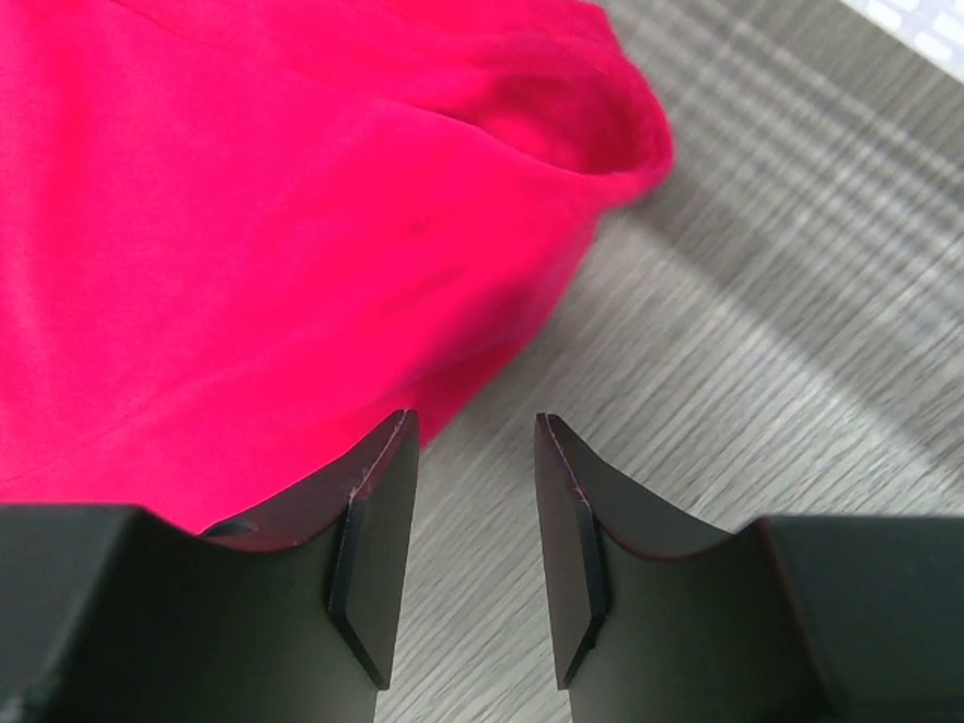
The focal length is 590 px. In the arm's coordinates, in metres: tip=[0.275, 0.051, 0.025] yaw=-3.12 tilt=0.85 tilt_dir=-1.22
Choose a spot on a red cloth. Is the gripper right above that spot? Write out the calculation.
Red cloth: pixel (292, 219)
Spot straight below the gripper: (494, 420)
Error right in the picture ≈ -0.060 m
Error up in the picture ≈ 0.057 m
Picture right, in the arm's axes = (cos(yaw), sin(yaw)) = (cos(-3.12), sin(-3.12)) = (-1.000, -0.022)
Picture up, in the arm's axes = (-sin(yaw), cos(yaw)) = (0.022, -1.000)
Move = error right * picture right + error up * picture up = -0.060 * (-1.000, -0.022) + 0.057 * (0.022, -1.000) = (0.061, -0.056) m
Goal = tip + move = (0.275, 0.051) + (0.061, -0.056) = (0.336, -0.005) m
Distance to move = sqrt(0.061^2 + (-0.056)^2) = 0.083 m
Lined up (within 0.02 m)? 0.083 >= 0.02, so no
